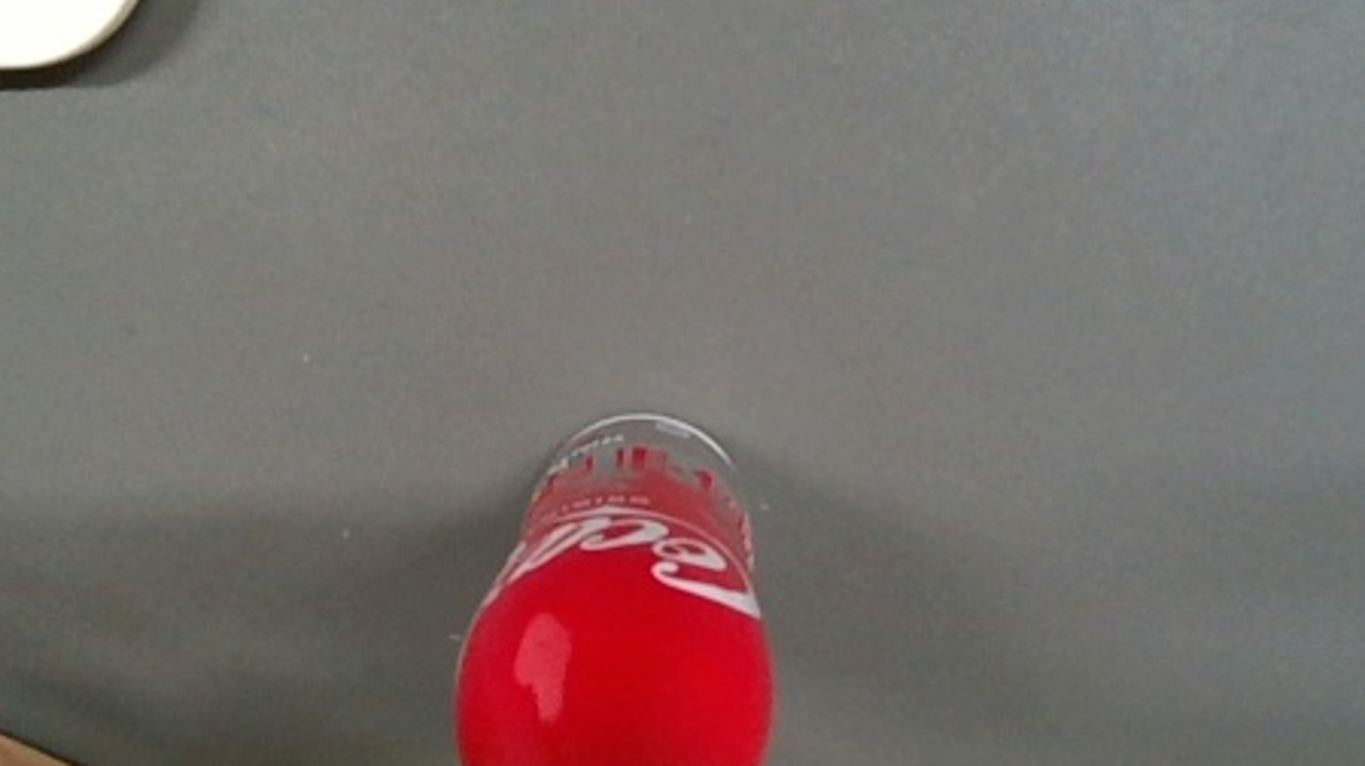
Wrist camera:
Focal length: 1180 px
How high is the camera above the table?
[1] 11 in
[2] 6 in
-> [1]
